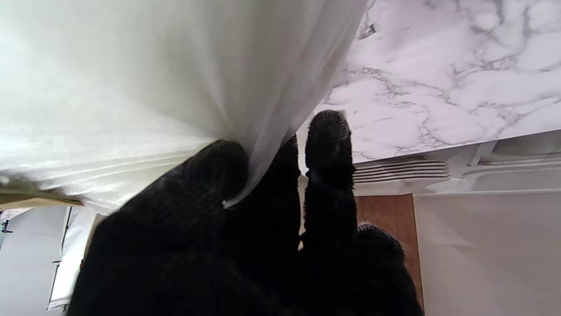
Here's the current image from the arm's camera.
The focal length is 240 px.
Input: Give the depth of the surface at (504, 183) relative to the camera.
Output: Depth: 35 cm.
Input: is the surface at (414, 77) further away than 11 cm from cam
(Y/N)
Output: Y.
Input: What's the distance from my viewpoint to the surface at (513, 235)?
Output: About 34 cm.
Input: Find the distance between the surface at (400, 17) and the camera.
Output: 15 cm from the camera.
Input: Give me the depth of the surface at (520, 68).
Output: About 19 cm.
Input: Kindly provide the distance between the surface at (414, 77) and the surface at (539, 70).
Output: It's about 10 cm.
